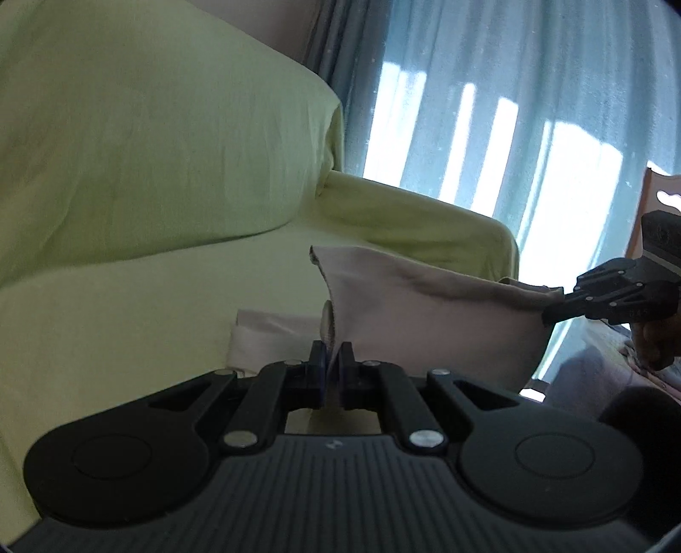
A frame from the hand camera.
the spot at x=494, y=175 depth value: 86.4 cm
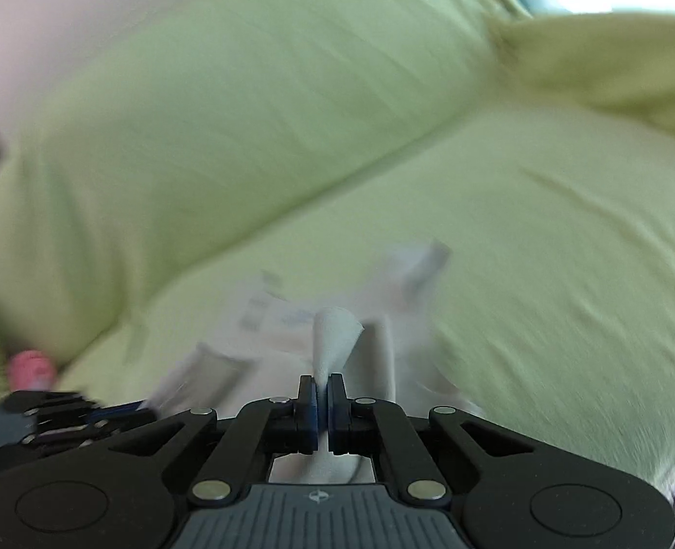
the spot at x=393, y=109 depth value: 58.0 cm
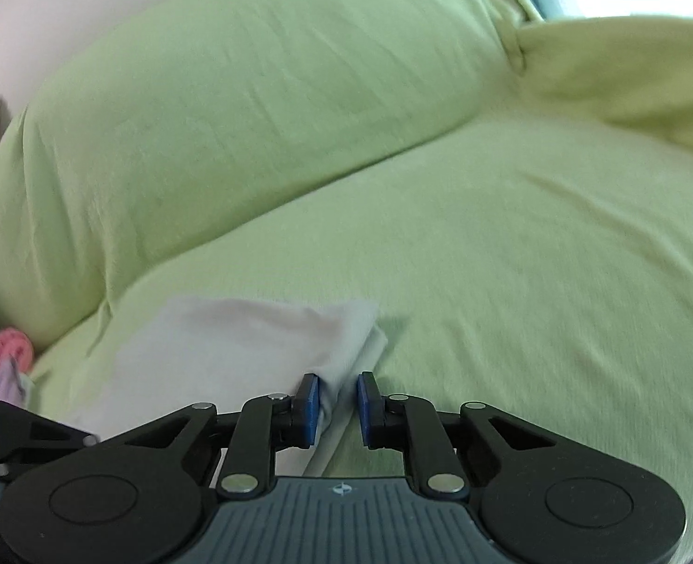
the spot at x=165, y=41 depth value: 40.7 cm
